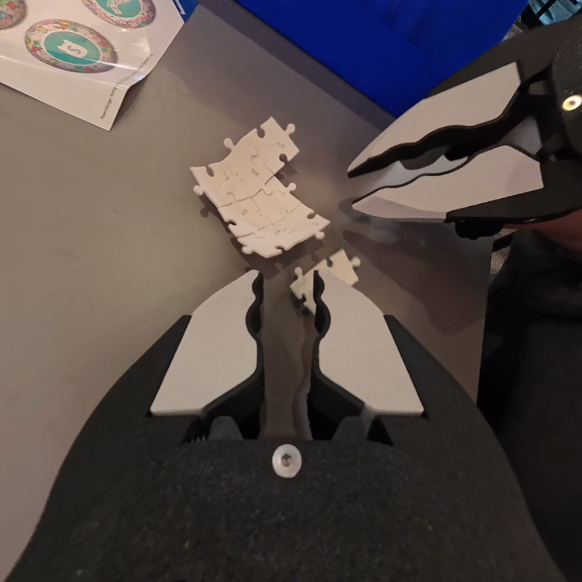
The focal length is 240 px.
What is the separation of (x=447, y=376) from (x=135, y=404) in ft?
0.282

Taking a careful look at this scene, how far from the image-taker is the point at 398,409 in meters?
0.062

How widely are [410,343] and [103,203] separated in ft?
0.560

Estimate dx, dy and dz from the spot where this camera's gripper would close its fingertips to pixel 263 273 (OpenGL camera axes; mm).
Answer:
(-17, 1, -16)

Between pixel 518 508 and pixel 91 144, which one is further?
pixel 91 144

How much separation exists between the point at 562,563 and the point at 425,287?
0.177 metres

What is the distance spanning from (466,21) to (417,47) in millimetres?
31

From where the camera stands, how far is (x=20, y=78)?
5.44 inches

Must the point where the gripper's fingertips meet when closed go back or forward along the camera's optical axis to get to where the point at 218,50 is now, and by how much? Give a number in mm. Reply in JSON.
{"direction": "forward", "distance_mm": 48}

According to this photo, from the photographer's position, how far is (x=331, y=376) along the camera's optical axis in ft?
0.232

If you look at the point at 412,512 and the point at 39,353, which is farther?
the point at 39,353

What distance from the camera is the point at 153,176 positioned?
15.2 cm

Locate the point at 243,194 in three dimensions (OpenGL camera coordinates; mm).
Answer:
(-32, 64, -162)

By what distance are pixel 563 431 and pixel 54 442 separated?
30.0 centimetres

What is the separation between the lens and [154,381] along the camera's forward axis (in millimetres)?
69

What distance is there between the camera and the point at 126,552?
3.8 cm

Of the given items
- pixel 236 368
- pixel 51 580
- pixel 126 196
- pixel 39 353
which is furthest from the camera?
pixel 126 196

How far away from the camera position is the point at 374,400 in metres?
0.064

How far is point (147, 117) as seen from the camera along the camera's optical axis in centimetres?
15.9

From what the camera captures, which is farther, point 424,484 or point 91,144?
point 91,144

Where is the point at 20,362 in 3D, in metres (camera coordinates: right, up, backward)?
(-0.123, -0.032, -0.112)

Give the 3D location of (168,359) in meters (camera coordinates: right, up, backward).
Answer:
(-0.038, -0.021, -0.075)

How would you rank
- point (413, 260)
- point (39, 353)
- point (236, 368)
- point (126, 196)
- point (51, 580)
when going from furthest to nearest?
point (413, 260), point (126, 196), point (39, 353), point (236, 368), point (51, 580)

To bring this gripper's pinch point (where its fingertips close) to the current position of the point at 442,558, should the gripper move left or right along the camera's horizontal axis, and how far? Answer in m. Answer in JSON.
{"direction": "right", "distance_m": 0.025}

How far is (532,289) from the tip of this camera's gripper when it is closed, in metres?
0.216

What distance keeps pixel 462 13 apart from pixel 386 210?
14.6cm

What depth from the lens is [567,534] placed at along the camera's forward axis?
0.144 m
